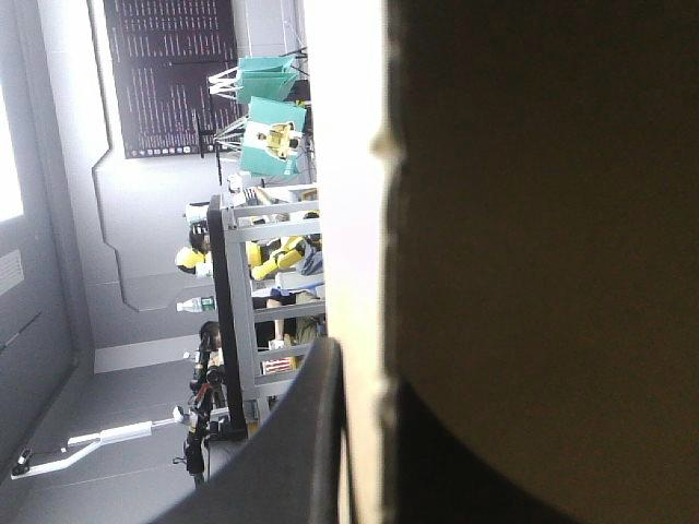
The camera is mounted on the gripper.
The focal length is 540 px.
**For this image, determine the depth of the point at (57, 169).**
5.43 m

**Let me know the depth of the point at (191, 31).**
5.45 m

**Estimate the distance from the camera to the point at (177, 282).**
5.86 m

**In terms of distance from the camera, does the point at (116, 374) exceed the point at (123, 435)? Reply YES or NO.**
YES

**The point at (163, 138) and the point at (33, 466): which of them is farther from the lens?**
the point at (163, 138)

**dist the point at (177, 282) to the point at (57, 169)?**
1.63 m

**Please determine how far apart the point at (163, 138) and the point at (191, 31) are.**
1.11 m

